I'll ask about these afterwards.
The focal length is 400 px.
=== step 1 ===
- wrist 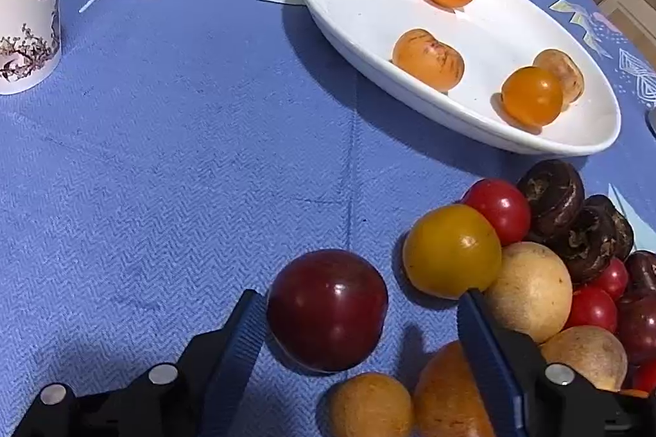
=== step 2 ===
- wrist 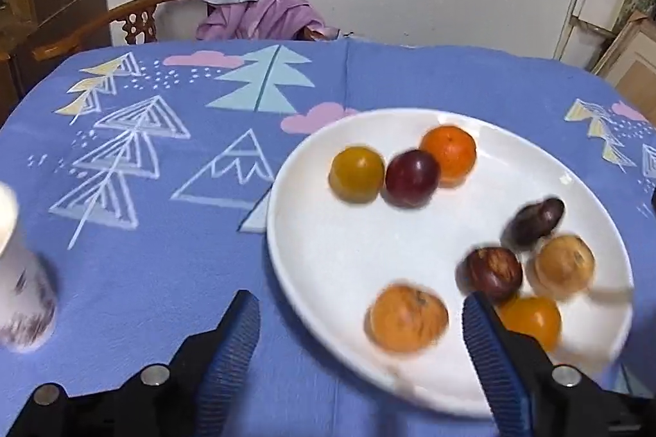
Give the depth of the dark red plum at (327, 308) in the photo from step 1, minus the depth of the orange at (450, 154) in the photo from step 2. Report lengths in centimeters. -18.5 cm
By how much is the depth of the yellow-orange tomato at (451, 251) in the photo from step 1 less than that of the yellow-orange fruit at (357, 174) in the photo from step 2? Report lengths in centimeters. 13.0 cm
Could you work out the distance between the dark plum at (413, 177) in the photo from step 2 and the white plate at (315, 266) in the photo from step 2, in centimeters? 9.2 cm
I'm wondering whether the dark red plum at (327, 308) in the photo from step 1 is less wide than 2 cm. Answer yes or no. No
